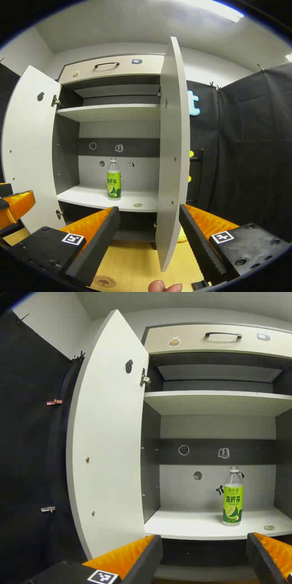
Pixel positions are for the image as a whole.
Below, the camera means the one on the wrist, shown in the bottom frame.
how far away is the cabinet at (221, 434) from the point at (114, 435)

Approx. 0.484 metres.

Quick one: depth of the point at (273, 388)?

Approx. 0.591 metres.

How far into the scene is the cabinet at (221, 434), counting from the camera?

Approx. 0.676 metres.

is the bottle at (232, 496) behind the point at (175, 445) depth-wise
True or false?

False.

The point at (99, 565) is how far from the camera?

Approx. 0.089 metres.

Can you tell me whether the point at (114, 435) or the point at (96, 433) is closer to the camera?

The point at (96, 433).

